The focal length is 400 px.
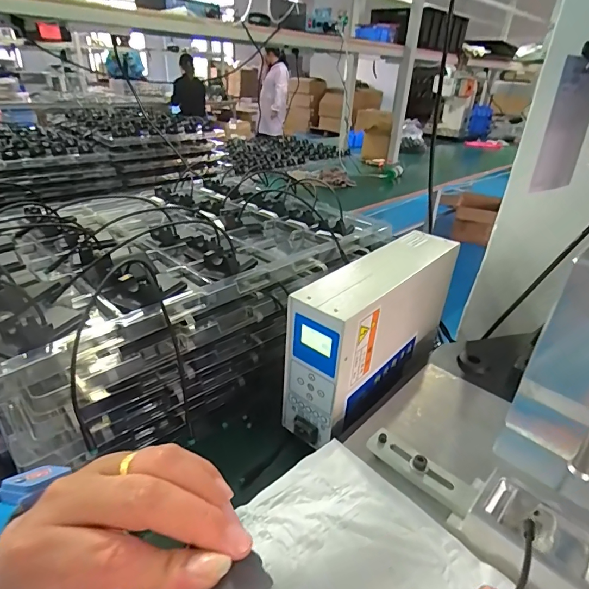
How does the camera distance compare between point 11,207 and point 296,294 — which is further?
point 11,207

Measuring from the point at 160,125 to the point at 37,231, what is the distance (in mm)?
978

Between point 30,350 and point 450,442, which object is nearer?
point 30,350

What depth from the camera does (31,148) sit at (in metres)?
1.195

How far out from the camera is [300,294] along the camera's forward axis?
0.468m

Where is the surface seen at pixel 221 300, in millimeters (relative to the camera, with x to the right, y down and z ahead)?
(-91, 8, 503)

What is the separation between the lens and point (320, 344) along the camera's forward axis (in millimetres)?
466

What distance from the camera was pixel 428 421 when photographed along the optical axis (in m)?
0.476

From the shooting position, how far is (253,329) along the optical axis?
0.557 m

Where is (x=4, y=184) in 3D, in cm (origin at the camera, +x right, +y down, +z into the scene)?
(-79.0, -29.9, 109.9)

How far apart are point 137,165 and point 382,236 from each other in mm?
962

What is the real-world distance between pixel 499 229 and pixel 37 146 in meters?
1.276

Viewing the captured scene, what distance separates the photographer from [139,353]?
44.1cm

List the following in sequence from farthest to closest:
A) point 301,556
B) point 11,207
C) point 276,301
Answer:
point 11,207 → point 276,301 → point 301,556

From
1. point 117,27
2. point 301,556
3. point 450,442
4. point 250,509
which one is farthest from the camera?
point 117,27

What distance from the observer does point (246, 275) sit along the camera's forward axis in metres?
0.535

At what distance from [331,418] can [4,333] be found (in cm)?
36.0

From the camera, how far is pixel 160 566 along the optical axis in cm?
16.3

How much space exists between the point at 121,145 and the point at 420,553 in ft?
4.371

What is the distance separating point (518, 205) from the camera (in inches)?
25.75

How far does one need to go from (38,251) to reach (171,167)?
89.4cm

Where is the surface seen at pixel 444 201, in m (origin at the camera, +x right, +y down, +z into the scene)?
(0.979, -0.606, 2.641)
